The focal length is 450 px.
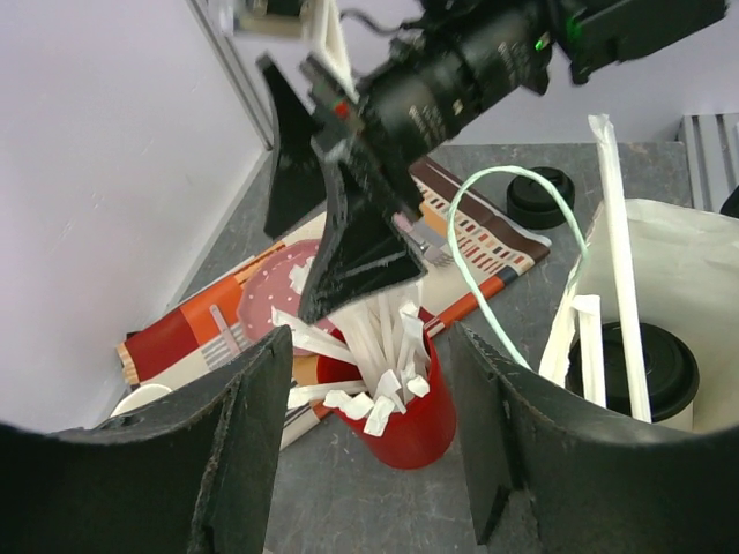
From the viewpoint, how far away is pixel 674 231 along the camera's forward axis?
0.276m

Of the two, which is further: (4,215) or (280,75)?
(4,215)

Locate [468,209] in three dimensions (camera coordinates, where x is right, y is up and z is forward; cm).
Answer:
(13.6, 10.2, 66.7)

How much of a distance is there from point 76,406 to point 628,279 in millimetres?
677

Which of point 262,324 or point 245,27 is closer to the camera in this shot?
point 245,27

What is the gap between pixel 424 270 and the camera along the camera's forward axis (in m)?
0.263

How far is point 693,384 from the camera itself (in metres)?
0.318

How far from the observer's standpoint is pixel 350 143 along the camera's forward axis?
7.50 inches

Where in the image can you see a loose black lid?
[540, 196]

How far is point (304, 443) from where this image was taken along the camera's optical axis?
518 mm

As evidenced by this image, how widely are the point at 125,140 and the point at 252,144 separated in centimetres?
28.4

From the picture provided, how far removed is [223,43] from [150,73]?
0.513 feet

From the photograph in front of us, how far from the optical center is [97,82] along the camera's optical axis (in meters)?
0.600

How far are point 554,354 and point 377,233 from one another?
11.7cm

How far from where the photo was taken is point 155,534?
0.063 meters

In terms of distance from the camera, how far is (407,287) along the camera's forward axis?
347 millimetres

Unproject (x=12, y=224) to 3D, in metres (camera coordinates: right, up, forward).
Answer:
(-0.424, 0.063, 0.521)

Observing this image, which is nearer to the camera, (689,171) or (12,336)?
(12,336)
